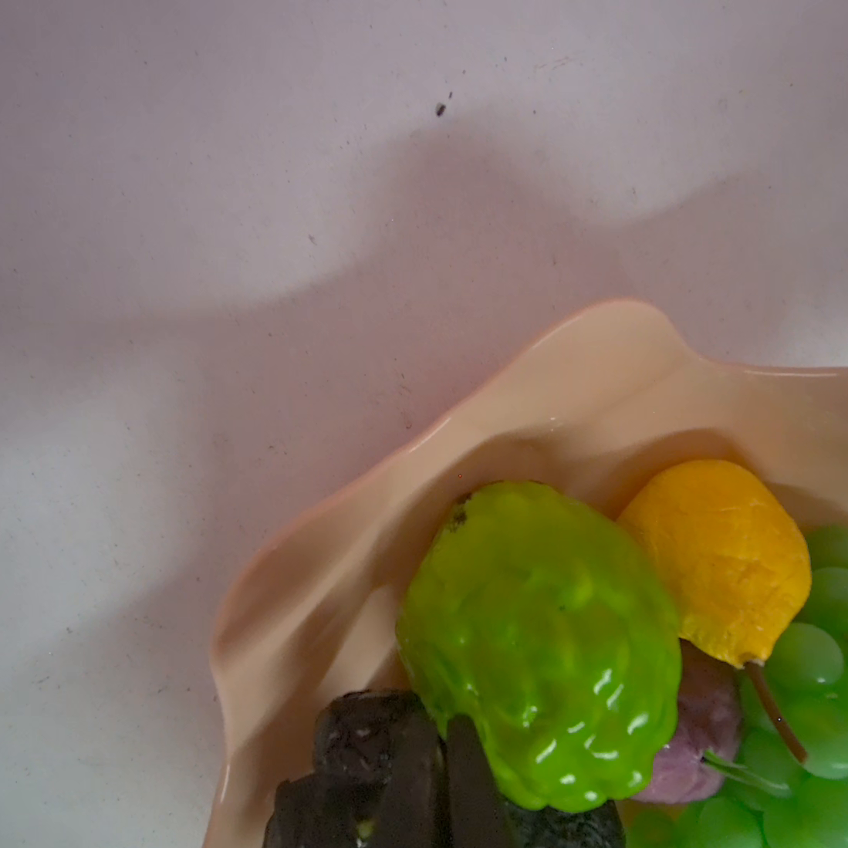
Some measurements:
<question>Moving the yellow fruit seen at (707,518) which way, left or right, would make it more off-centre in the picture? Return JSON.</question>
<answer>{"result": "right"}</answer>
<question>Suppose the image is mirrored so that its top and bottom trade places. Is the fruit bowl seen at (609,403) then on the right or left side? Return JSON.</question>
<answer>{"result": "right"}</answer>
<question>Which way, right or left, would the yellow fruit seen at (707,518) travel in the picture if someone kicked it straight at the bumpy green fruit seen at (537,631)? Return JSON.</question>
<answer>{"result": "left"}</answer>
<question>To centre the fruit bowl seen at (609,403) by extending the frame, which side should I extend, left or right? Return JSON.</question>
<answer>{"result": "right"}</answer>
